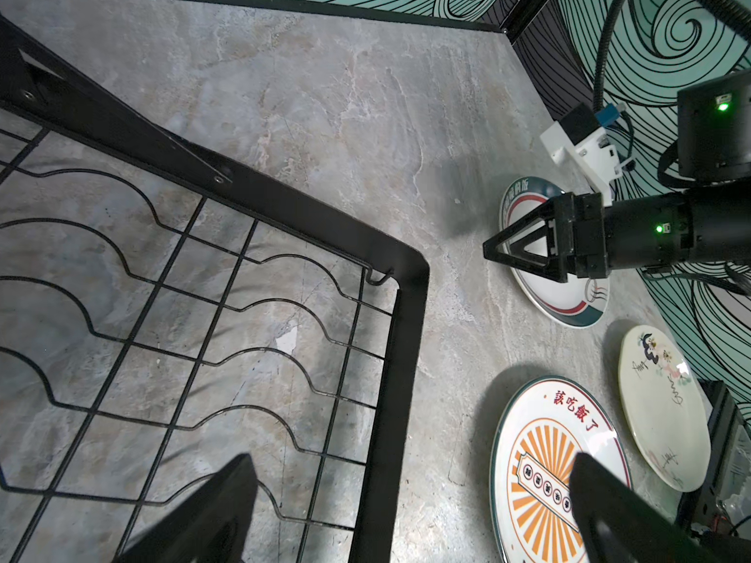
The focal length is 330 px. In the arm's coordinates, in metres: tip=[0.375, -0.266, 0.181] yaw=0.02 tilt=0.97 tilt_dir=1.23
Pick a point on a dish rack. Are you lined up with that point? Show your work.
Dish rack: pixel (159, 315)
Spot straight below the gripper: (305, 444)
Gap right in the image ≈ -0.102 m
Gap up in the image ≈ 0.071 m
Image right, in the arm's axes = (cos(yaw), sin(yaw)) = (cos(0.02), sin(0.02)) = (1.000, 0.020)
Image up, in the arm's axes = (-sin(yaw), cos(yaw)) = (-0.020, 1.000)
Move = gap right × image right + gap up × image up = -0.102 × (1.000, 0.020) + 0.071 × (-0.020, 1.000) = (-0.103, 0.069) m
Goal = tip + move = (0.375, -0.266) + (-0.103, 0.069) = (0.272, -0.197) m
Distance to move = √((-0.103)² + 0.069²) = 0.124 m
Lined up (within 0.02 m)? 0.124 ≥ 0.02, so no
